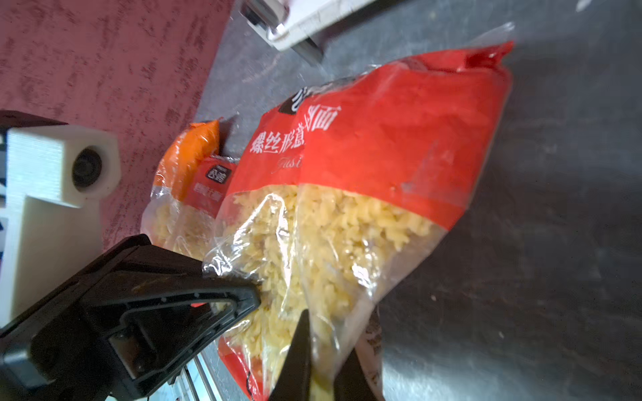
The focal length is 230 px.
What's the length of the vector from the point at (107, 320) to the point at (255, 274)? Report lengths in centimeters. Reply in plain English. It's about 6.8 centimetres.
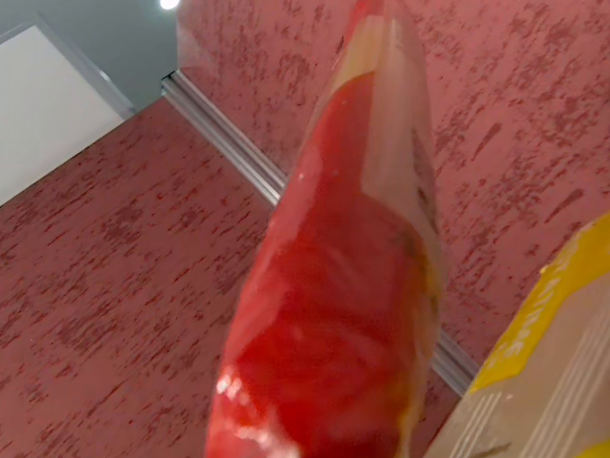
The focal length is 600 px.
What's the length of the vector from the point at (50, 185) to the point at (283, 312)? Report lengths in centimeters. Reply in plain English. It's about 90.2 centimetres.
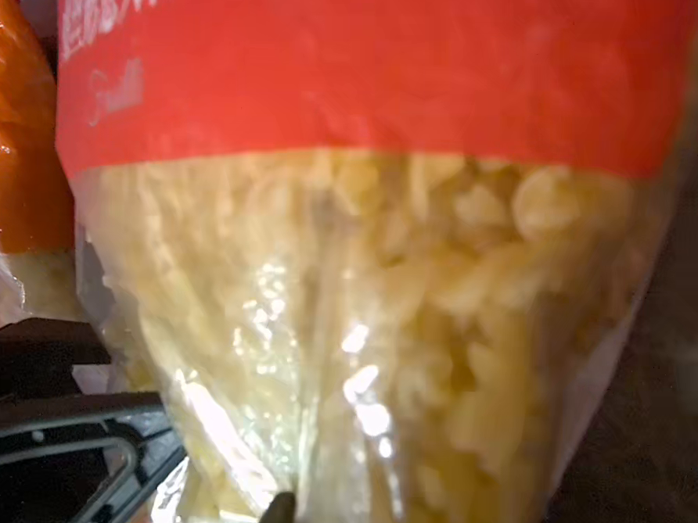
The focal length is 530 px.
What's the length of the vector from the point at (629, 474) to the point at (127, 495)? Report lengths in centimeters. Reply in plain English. It's about 11.9 centimetres.
